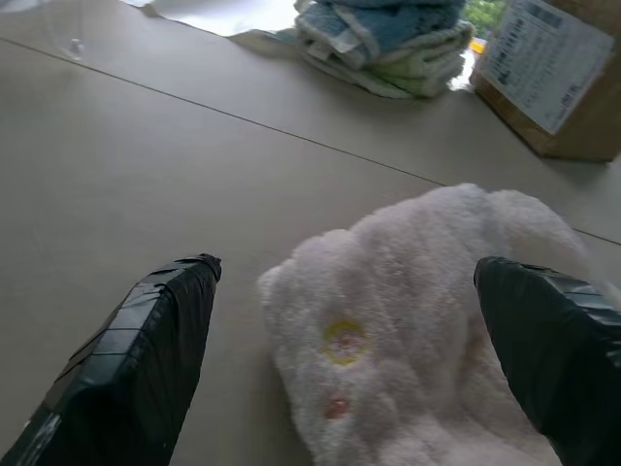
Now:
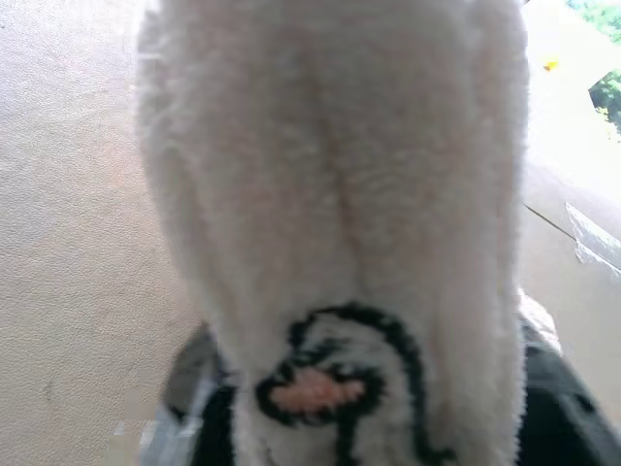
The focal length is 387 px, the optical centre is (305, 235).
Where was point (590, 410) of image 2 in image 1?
on the gripper
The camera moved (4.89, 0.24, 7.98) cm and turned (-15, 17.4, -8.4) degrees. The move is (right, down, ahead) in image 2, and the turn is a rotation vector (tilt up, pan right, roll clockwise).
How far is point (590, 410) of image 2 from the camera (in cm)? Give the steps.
Same point in image 1: it moves with the camera, so can't triangulate
Depth by eye ≈ 5.7 cm
